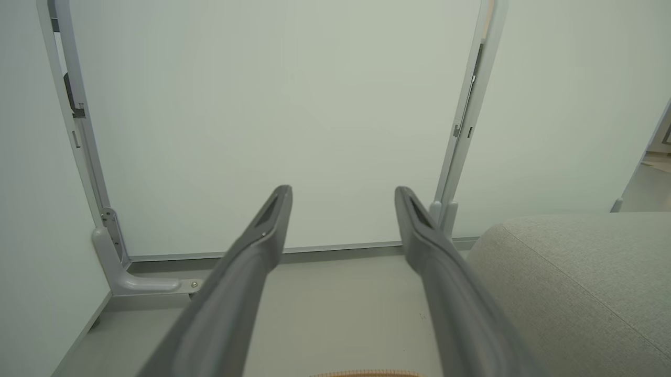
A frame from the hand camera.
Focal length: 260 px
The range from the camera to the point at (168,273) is 30.2 in.
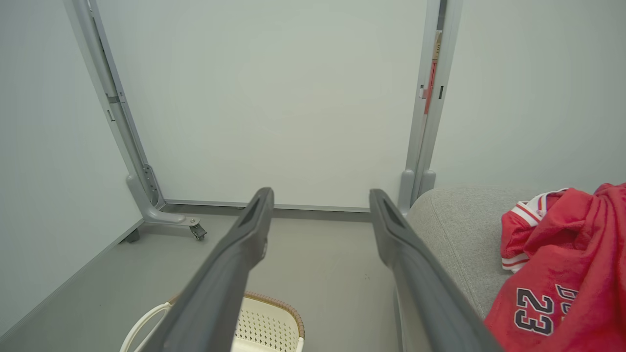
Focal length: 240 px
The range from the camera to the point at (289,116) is 29.9 in.
